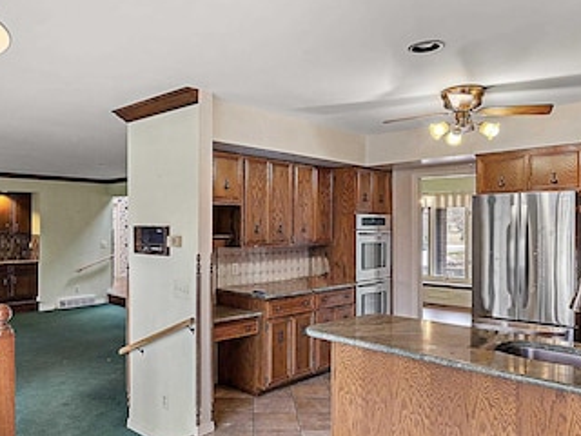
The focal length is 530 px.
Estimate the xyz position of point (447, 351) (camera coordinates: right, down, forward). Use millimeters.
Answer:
(714, 621, 2504)

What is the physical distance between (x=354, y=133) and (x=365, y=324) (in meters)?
3.02

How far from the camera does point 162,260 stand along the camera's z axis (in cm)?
406

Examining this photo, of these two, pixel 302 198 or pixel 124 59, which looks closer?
pixel 124 59

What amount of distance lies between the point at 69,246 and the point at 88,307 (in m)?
1.27

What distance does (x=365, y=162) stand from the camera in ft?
19.2

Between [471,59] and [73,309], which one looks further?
[73,309]

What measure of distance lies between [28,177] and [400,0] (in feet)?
28.5

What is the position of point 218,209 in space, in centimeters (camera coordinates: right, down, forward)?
(-70, -7, 499)

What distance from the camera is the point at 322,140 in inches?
207

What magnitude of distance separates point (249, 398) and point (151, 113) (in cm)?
258

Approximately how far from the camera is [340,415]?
2.89 m

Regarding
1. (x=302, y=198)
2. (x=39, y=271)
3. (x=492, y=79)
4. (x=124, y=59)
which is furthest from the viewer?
(x=39, y=271)

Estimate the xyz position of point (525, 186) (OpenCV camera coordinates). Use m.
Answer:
(2.03, -0.27, 4.85)

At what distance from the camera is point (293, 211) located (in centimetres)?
536

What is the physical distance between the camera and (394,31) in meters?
2.78

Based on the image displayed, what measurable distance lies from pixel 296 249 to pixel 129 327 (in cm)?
224

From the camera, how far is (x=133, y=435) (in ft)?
13.6

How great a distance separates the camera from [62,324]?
830cm

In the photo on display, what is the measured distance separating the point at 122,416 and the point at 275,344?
1496 millimetres

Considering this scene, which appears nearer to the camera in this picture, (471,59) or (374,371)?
(374,371)

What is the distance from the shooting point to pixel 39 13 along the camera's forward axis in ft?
7.87

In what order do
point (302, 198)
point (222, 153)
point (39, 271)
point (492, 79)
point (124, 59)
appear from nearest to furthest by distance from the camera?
point (124, 59), point (492, 79), point (222, 153), point (302, 198), point (39, 271)
